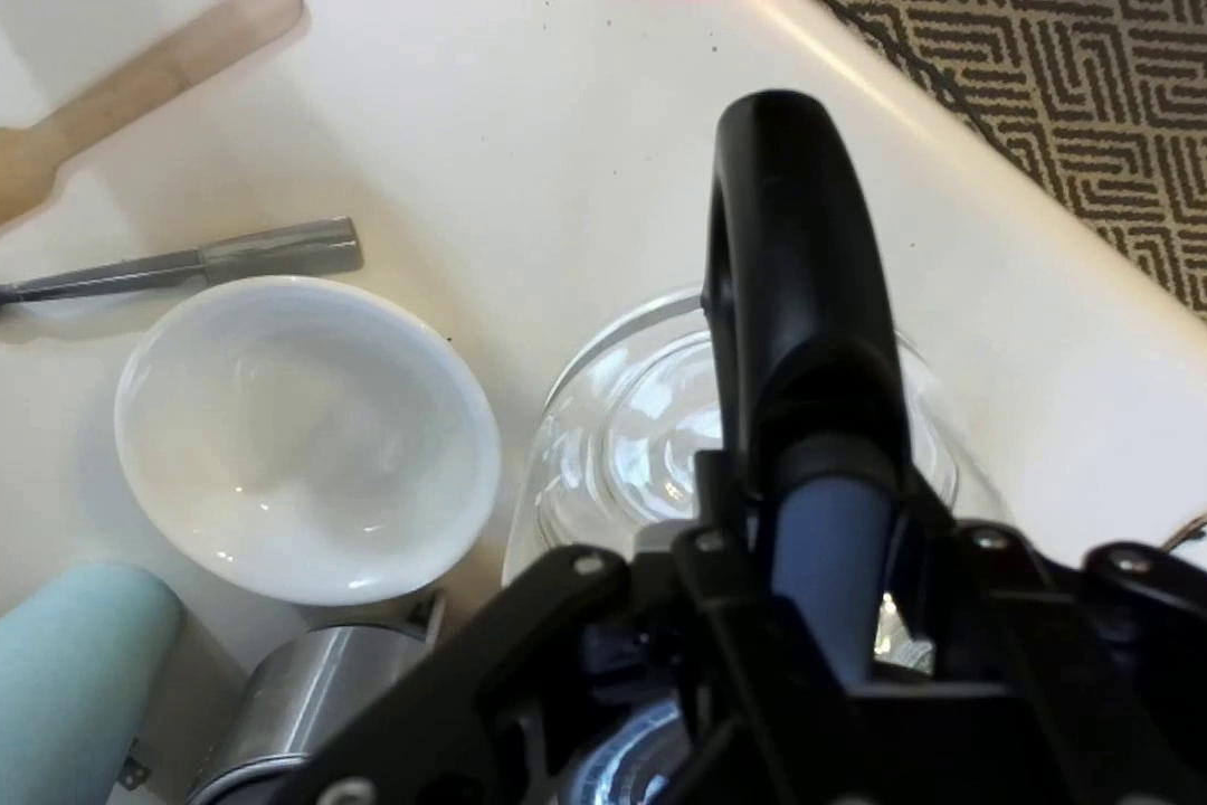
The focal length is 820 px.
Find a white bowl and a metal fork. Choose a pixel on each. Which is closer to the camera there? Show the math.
White bowl: pixel (307, 447), depth ≈ 33.8 cm
Metal fork: pixel (268, 252), depth ≈ 30.2 cm
Compare the depths: 30.2 < 33.8
Closer to the camera: metal fork
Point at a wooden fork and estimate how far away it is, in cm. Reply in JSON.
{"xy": [102, 111], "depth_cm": 28.0}
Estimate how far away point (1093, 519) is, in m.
0.38
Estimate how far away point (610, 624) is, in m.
0.12
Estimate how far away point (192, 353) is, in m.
0.30
